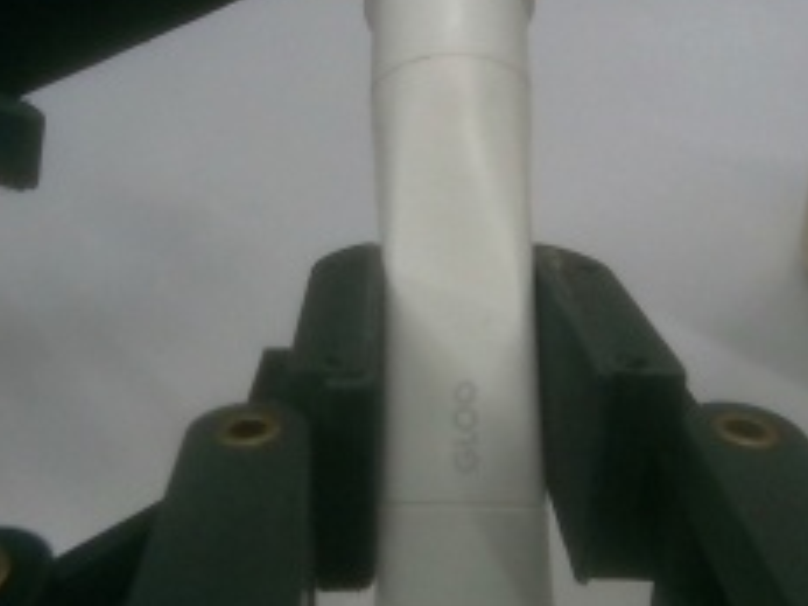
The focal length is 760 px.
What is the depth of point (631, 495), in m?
0.069
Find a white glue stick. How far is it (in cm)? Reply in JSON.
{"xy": [463, 509], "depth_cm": 7.6}
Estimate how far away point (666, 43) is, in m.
0.358
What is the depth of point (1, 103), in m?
0.205
